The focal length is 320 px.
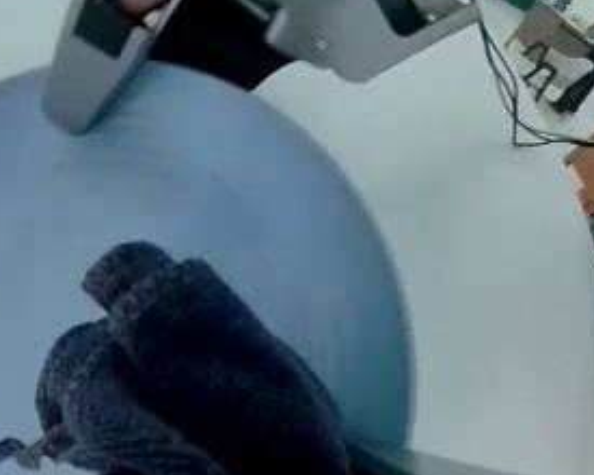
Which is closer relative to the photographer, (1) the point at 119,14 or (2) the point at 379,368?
(1) the point at 119,14

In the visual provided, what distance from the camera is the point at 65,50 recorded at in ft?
0.315

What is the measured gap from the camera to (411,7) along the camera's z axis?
10.0cm

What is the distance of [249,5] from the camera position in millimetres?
102

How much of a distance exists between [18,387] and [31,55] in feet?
0.763

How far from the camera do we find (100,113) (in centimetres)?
12.3

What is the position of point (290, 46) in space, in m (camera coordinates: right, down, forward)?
(-0.002, -0.068, 0.109)

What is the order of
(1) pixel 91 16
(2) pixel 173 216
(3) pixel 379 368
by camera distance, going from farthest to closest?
(2) pixel 173 216 > (3) pixel 379 368 > (1) pixel 91 16

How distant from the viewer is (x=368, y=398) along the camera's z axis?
12.4cm

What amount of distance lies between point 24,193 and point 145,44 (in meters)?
0.108

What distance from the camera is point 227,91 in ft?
0.462

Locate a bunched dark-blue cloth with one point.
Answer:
[204,424]

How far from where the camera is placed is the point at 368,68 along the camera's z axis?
11.5 cm

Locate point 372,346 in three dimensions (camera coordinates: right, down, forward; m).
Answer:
(0.032, 0.046, 0.130)

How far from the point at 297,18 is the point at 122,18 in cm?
5.7

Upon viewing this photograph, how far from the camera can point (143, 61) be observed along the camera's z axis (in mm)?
113

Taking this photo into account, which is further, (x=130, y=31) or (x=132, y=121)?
(x=132, y=121)

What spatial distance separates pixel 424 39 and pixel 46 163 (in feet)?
0.587
